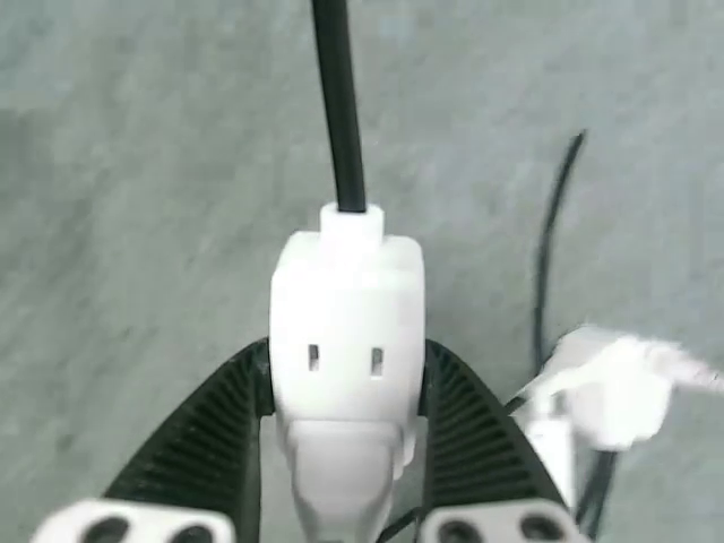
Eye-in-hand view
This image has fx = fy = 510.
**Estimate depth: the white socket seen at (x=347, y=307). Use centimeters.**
About 11.2 centimeters.

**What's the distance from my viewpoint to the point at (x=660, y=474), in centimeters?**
About 29.3 centimeters.

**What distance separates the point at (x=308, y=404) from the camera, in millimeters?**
About 115 millimeters.

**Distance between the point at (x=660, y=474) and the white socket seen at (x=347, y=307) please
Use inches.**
About 10.7 inches.

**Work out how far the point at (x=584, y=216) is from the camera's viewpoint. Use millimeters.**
About 253 millimeters.

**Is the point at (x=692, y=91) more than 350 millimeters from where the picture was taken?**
Nope.

